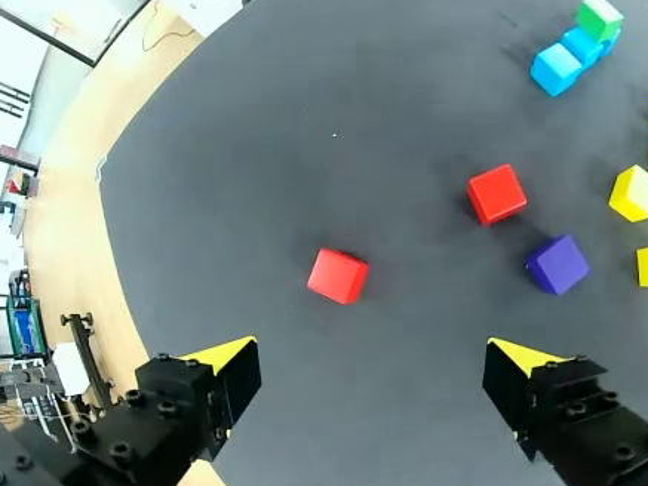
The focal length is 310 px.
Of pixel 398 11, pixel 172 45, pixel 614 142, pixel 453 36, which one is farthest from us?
pixel 172 45

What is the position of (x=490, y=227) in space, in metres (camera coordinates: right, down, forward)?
(0.119, -0.011, 0.202)

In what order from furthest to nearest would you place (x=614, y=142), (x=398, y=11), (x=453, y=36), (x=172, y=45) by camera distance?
(x=172, y=45)
(x=398, y=11)
(x=453, y=36)
(x=614, y=142)

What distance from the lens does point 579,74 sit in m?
0.175

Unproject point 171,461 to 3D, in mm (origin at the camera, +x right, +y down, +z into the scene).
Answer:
(-37, 49, 52)

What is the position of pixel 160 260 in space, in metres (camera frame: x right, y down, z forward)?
(-0.187, 0.021, 0.321)

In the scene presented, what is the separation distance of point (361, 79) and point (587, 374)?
0.887ft

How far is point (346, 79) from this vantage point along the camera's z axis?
0.256m

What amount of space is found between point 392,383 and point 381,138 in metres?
0.194

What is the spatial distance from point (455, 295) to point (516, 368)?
0.457 feet

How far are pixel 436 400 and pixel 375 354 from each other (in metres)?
0.060

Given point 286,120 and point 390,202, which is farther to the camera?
point 286,120

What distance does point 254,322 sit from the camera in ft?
0.877

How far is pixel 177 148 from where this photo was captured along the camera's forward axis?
0.328 metres

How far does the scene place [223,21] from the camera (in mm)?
1179

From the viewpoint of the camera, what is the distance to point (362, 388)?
0.227 meters

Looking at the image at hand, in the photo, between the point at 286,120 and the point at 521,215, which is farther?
the point at 286,120

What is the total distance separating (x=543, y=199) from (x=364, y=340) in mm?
174

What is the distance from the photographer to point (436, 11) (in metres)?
0.229

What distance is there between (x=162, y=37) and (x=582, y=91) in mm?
2457

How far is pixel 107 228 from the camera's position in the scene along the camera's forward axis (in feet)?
1.240

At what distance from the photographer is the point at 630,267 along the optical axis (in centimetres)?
15.3

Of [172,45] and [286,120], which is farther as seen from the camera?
[172,45]
